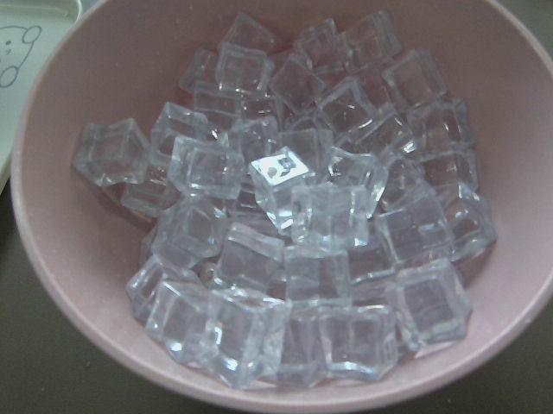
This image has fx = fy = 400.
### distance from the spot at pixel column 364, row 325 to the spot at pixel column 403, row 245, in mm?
44 mm

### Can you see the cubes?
Yes

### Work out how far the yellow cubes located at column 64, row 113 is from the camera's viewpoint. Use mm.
Can't see any yellow cubes

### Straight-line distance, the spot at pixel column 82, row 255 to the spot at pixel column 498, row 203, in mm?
174 mm

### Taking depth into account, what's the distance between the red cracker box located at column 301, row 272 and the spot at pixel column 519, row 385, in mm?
Not visible

